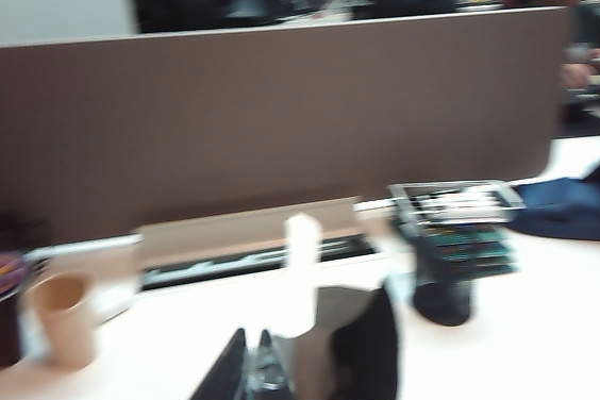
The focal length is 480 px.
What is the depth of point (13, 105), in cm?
68.1
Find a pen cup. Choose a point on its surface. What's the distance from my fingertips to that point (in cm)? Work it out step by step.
Where the fingertips would meet: at (251, 347), depth ≈ 9.5 cm
Pen cup: at (61, 298), depth ≈ 57.9 cm
Ahead = object depth - fingertip depth = 57.9 - 9.5 = 48.4 cm
Right of the fingertips ≈ -27.4 cm
Down from the fingertips ≈ 13.5 cm
Distance = sqrt(ahead^2 + right^2 + down^2) = sqrt(48.4^2 + (-27.4)^2 + 13.5^2) = 57.2 cm
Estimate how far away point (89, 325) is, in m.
0.564
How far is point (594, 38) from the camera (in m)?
2.008
